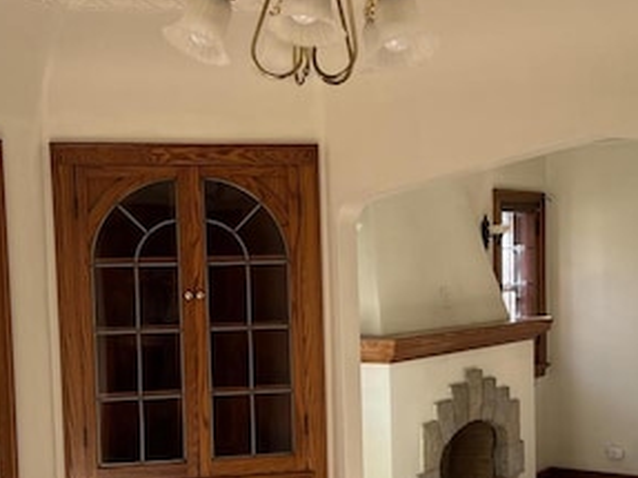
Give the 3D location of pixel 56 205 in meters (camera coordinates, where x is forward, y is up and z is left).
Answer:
(4.38, 0.13, 1.03)

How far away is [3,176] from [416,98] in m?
1.63

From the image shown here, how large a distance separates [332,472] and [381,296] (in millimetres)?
1667

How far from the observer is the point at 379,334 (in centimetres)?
600

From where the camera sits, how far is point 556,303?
8343 millimetres

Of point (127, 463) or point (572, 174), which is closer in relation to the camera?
point (127, 463)

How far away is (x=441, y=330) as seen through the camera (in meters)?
6.36

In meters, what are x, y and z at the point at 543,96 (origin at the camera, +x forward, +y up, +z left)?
(4.05, 0.52, -0.83)

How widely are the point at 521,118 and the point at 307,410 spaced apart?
1.48m

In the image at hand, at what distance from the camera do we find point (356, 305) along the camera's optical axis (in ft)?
15.4

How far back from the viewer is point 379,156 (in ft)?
14.6

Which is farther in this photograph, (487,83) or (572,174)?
(572,174)

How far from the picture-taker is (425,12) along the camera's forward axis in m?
4.04

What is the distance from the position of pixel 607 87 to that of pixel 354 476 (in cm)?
192

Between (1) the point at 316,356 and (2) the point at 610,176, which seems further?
(2) the point at 610,176

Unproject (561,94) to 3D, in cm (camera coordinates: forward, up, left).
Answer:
(401, 53, -89)

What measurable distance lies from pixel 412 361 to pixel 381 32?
144 inches

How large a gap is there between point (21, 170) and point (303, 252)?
116cm

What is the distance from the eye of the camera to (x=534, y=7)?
153 inches

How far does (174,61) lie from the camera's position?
436 cm

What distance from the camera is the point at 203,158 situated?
447 cm
